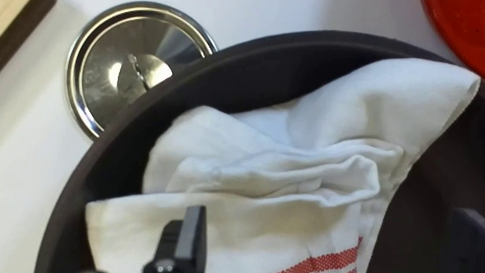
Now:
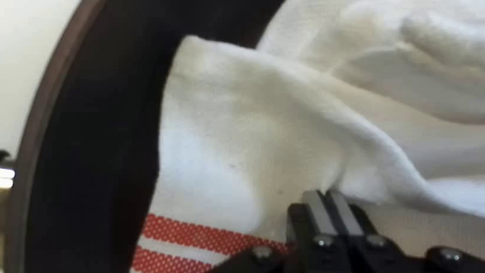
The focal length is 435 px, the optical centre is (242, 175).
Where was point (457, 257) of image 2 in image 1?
on the gripper
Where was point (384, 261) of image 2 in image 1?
on the gripper
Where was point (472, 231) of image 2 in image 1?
out of view
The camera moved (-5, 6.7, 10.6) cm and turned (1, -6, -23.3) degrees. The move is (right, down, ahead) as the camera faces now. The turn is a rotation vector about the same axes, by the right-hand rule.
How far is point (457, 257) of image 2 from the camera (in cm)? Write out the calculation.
Match in image 1: it moves with the camera, so can't triangulate
Estimated depth ≈ 12.1 cm
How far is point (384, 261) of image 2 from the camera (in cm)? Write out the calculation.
Match in image 1: it moves with the camera, so can't triangulate
Estimated depth ≈ 12.1 cm
